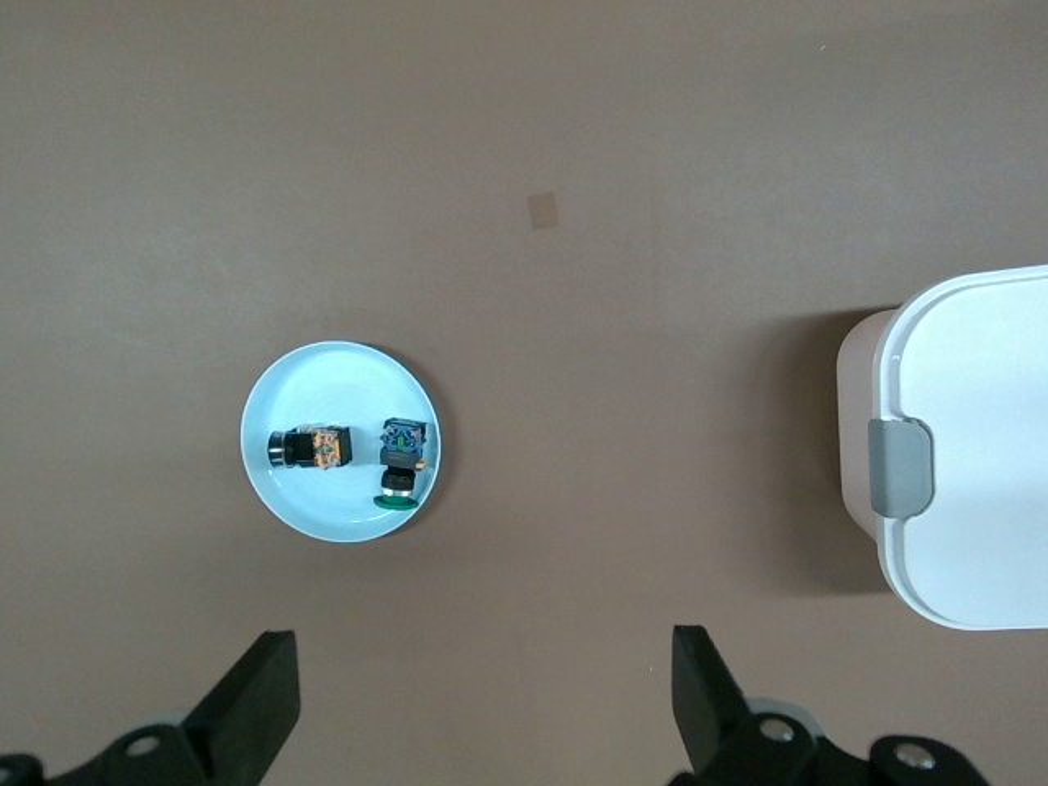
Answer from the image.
Q1. Could you tell me whether the light blue plate would fit into a gap 9 centimetres wide? Reply YES or NO.
A1. NO

Q2. What distance is the light blue plate from the camera at?
A2. It's roughly 57.9 centimetres from the lens.

